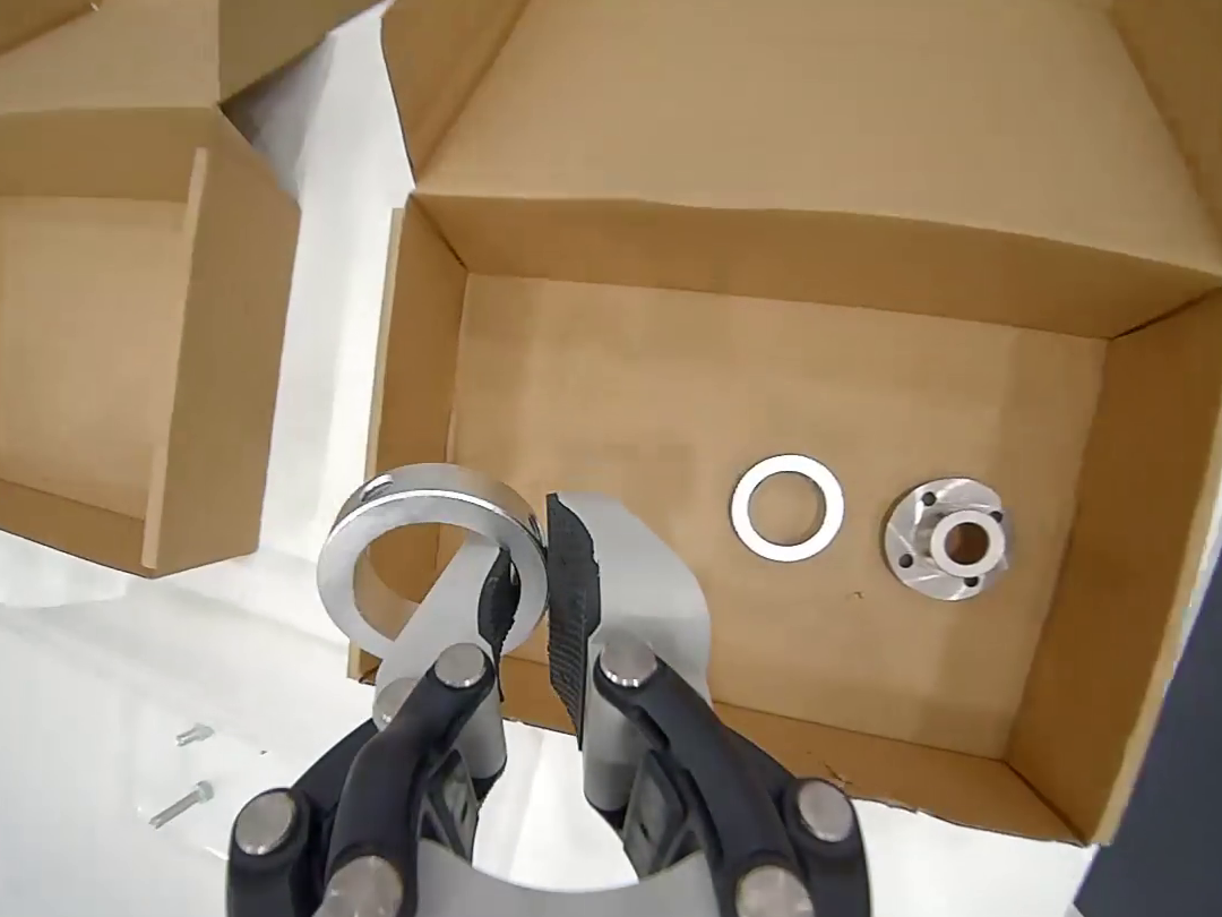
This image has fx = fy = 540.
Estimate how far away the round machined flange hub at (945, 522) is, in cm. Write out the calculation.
True size ≈ 5.7 cm
Edge pixels: (945, 479), (945, 601)
Size in the image = 601 - 479 = 122 px
Depth = focal length × true size / size in the image = 540 × 5.7 / 122 = 25.2 cm
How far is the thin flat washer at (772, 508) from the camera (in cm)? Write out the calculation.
True size ≈ 5.3 cm
Edge pixels: (730, 508), (844, 508)
Size in the image = 844 - 730 = 114 px
Depth = focal length × true size / size in the image = 540 × 5.3 / 114 = 25.1 cm
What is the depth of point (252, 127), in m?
0.314
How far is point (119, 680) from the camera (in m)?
0.374
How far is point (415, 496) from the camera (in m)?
0.118
